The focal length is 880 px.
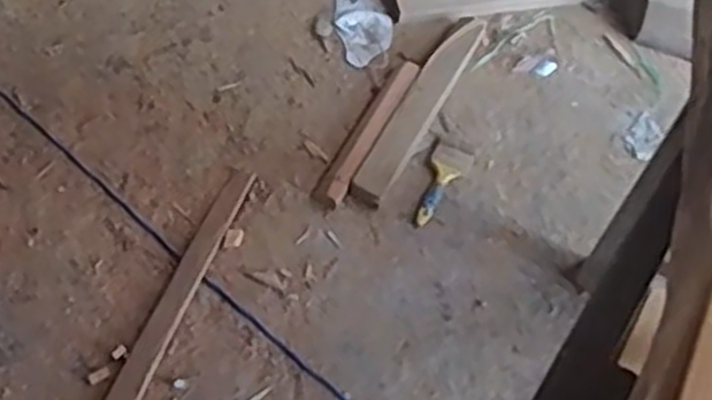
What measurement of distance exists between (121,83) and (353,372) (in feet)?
2.478

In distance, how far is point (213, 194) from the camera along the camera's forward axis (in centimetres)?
162.3

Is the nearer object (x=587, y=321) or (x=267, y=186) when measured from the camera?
(x=587, y=321)

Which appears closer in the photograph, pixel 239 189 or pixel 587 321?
pixel 587 321

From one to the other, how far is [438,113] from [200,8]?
22.62 inches

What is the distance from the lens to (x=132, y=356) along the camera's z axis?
142.5 cm

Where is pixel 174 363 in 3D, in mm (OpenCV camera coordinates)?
(-297, 266, 1433)

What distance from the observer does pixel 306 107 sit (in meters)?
1.750

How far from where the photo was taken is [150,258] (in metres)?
1.545

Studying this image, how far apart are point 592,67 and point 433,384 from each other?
80.5 centimetres

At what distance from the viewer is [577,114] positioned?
182.1cm

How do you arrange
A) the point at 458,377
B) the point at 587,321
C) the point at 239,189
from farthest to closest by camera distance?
the point at 239,189 → the point at 458,377 → the point at 587,321

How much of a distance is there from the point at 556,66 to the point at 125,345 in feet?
3.428

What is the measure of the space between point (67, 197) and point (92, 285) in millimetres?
195

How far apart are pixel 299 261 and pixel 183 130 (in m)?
0.367

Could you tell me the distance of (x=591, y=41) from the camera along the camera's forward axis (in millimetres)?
1922

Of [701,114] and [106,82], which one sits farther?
[106,82]

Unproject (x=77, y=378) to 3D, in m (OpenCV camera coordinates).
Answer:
(-0.450, 0.289, 1.409)

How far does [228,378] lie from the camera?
1430mm

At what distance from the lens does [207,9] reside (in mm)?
1891

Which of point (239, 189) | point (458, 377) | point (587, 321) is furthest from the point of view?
point (239, 189)

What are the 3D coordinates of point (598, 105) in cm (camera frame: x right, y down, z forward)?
(48.7, -19.5, 183.7)

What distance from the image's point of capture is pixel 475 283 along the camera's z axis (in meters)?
1.568
